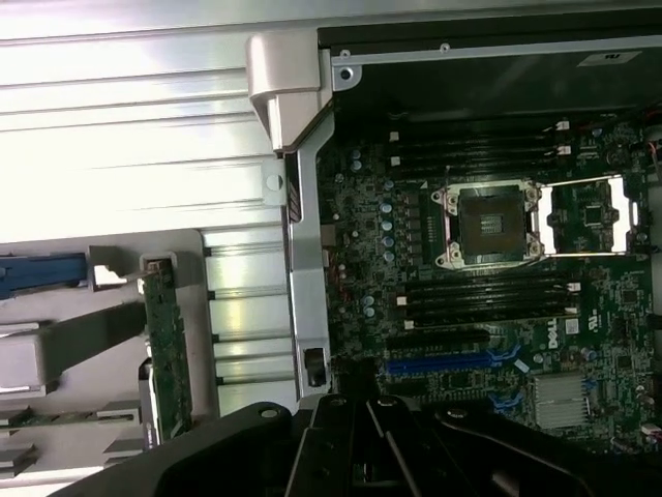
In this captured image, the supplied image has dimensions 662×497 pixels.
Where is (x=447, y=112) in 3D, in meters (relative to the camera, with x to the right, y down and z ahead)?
(0.097, -0.117, 0.336)

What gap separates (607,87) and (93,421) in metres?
0.483

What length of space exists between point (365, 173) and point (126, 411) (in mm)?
287

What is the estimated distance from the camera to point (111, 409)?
0.345 m

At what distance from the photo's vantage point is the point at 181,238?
36.3 cm

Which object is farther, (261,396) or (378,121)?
(261,396)

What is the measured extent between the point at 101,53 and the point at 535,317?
44.3 cm

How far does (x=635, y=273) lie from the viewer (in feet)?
1.174

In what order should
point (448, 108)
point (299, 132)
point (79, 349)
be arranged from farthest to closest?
point (448, 108) > point (79, 349) > point (299, 132)

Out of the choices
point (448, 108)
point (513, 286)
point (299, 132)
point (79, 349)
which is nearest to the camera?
point (299, 132)

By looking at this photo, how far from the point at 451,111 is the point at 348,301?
0.592ft

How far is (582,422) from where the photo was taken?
355mm

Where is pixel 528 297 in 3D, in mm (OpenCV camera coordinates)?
(173, 38, 354)

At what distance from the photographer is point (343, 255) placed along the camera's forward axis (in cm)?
35.0

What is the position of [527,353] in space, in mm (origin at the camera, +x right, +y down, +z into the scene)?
(174, 88, 358)

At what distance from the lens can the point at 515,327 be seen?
1.170 feet

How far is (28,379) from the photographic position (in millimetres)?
225

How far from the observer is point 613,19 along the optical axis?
20.2 centimetres

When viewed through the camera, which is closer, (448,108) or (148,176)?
(448,108)

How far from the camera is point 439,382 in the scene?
1.172 feet

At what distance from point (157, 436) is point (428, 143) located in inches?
12.31

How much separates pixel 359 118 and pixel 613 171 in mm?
230
